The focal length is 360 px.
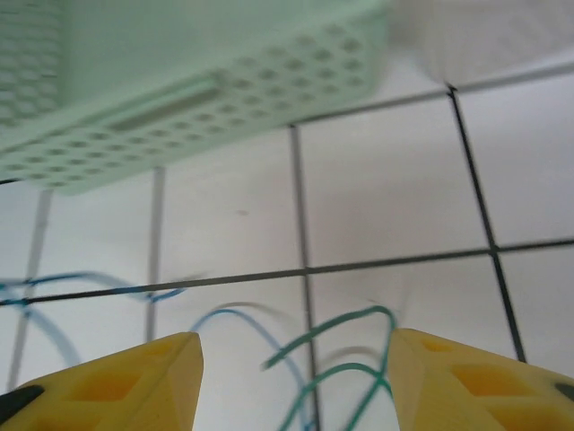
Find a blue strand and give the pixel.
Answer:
(227, 312)

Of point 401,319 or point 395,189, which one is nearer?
point 401,319

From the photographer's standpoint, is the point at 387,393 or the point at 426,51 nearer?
the point at 387,393

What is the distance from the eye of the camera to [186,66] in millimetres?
162

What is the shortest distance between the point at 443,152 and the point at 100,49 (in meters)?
0.29

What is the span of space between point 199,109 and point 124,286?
0.12 meters

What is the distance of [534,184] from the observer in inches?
7.34

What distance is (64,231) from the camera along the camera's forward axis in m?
0.26

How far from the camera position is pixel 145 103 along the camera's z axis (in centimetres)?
17.2

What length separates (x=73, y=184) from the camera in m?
0.25

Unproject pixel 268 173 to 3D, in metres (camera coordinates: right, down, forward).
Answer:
(-0.012, -0.029, 0.229)

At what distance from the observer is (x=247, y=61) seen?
0.17 m

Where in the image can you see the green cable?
(348, 317)

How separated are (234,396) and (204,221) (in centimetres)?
10.5

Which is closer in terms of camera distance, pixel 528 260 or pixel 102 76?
pixel 528 260

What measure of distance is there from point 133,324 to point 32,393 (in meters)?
0.17

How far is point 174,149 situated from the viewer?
23.1 cm

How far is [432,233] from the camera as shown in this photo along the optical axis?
192 mm

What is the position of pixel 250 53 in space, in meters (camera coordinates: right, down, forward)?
(-0.016, -0.074, 0.157)
